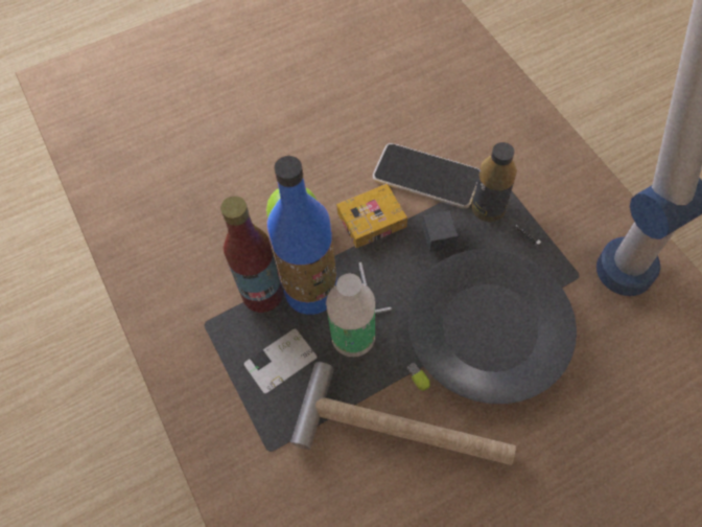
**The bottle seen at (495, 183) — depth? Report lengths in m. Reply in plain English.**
Judging by eye, the bottle seen at (495, 183) is 0.972 meters from the camera.

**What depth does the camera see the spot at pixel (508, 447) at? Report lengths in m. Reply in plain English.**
The z-distance from the camera to the spot at pixel (508, 447) is 0.877 meters.

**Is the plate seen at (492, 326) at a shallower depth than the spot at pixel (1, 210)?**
Yep.

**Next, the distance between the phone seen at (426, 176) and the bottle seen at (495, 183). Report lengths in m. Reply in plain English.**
In the real scene, the phone seen at (426, 176) and the bottle seen at (495, 183) are separated by 0.149 meters, point to point.

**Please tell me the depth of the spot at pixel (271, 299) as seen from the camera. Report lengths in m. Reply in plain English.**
Measured from the camera, the spot at pixel (271, 299) is 0.977 meters away.

